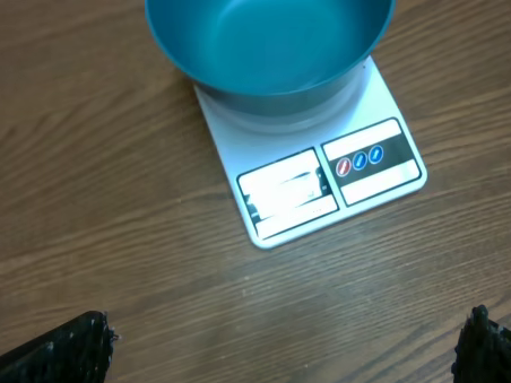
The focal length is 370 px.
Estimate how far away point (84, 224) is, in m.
0.310
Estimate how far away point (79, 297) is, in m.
0.295
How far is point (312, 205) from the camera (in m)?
0.292
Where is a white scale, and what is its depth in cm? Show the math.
Position in the image: (320, 163)
Edge pixels: (226, 171), (397, 107)
Size in the image = √((397 - 226)² + (171 - 107)²) = 183 px
Actual size ≈ 15.1 cm
Distance = focal length · actual size / size in the image = 370 · 15.1 / 183 = 30.5 cm
